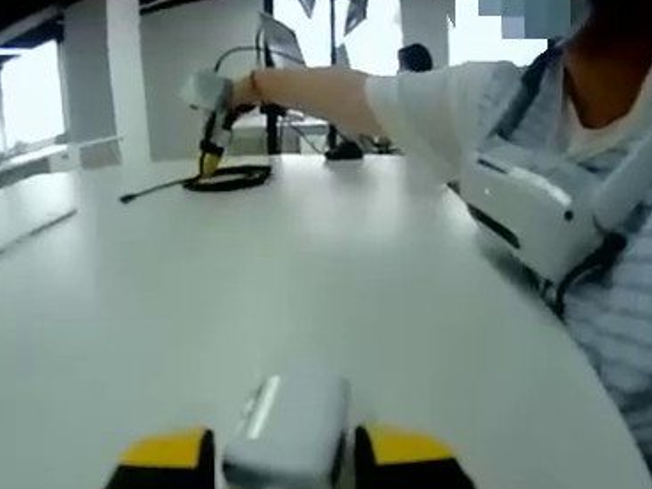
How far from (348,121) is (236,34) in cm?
486.9

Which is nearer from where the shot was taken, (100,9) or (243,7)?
(100,9)

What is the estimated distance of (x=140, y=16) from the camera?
14.173 feet

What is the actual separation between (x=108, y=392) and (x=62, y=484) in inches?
2.45

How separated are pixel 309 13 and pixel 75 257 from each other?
1206 mm

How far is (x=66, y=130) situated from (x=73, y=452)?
5700 mm

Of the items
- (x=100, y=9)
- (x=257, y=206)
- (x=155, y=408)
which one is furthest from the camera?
(x=100, y=9)

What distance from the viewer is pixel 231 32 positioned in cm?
441.7

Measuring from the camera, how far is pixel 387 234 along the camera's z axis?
0.372m

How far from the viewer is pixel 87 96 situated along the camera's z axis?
11.922ft

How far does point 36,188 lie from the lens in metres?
0.758

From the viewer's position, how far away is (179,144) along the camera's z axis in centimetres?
495.6

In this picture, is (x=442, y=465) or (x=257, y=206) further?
(x=257, y=206)

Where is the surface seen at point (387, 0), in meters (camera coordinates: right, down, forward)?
(0.904, -3.203, 4.150)

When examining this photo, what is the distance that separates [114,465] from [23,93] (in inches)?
265.78

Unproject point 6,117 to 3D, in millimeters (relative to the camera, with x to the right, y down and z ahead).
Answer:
(-5290, -2251, 4313)

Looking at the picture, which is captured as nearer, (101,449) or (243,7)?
(101,449)

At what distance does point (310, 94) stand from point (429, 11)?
15.866ft

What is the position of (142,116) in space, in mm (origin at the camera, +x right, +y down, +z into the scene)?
(-2380, -1738, 4325)

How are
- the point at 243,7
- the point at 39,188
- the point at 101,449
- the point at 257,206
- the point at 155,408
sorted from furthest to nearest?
the point at 243,7 → the point at 39,188 → the point at 257,206 → the point at 155,408 → the point at 101,449

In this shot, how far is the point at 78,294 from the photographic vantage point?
9.97 inches

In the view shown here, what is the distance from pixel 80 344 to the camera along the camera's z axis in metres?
0.193

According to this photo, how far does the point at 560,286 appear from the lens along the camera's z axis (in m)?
0.235
